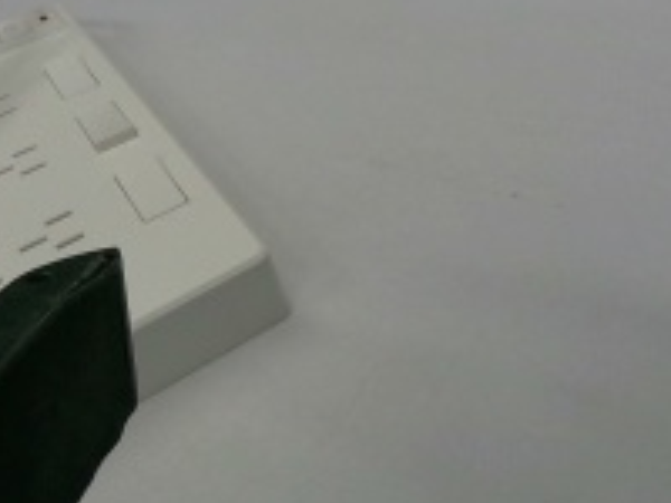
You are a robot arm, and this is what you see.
What's the z-distance of pixel [457, 236] from the camera?
0.215 metres

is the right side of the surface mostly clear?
Yes, the right side is mostly empty, with just a few tiny specks.

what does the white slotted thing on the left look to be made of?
Hard plastic

Estimate depth: the power strip located at [88, 212].
0.215 metres

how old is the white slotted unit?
Can't tell from the photo

